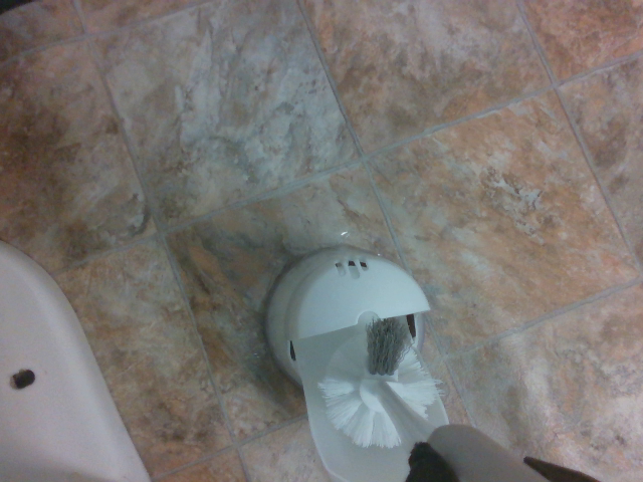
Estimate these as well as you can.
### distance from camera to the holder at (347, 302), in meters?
0.368 m

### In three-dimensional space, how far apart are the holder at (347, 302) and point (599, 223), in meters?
0.324 m

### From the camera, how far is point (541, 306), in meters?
0.561 m

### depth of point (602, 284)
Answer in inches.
22.3 in

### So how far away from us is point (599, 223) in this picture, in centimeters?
57.5 cm

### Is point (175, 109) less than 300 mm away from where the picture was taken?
no

